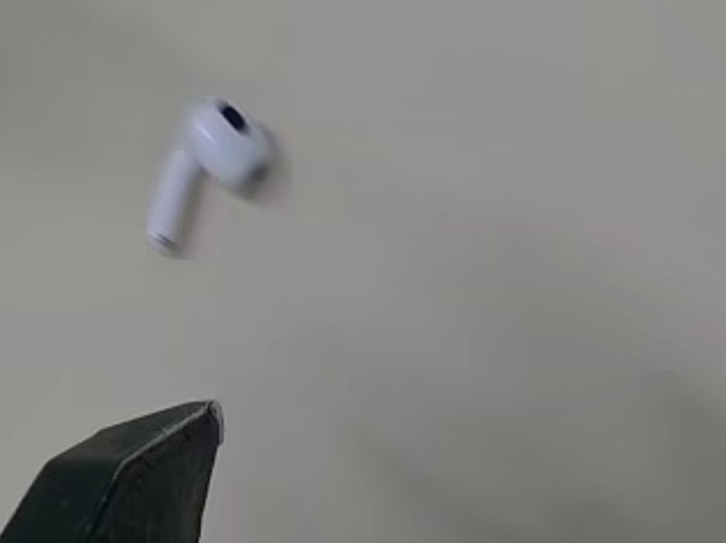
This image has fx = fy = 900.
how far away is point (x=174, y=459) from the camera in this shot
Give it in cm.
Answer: 8.8 cm.
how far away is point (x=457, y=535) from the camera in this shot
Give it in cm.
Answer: 14.9 cm.
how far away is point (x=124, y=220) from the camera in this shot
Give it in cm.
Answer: 17.5 cm.
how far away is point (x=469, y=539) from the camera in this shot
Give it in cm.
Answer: 14.8 cm.
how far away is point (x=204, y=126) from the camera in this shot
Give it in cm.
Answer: 17.1 cm.
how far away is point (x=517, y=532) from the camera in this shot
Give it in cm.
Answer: 15.0 cm.
